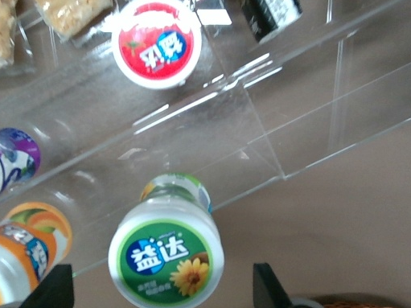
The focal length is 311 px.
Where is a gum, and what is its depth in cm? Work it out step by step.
Location: (166, 257)
Edges: (127, 213), (218, 283)
Size in the image = sqrt((218 - 127)^2 + (283 - 213)^2) = 115 px
Physical size: about 5.5 cm
Depth = focal length * physical size / size in the image = 311 * 5.5 / 115 = 14.9 cm
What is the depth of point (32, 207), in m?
0.216
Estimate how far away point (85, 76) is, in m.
0.355
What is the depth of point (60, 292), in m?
0.126
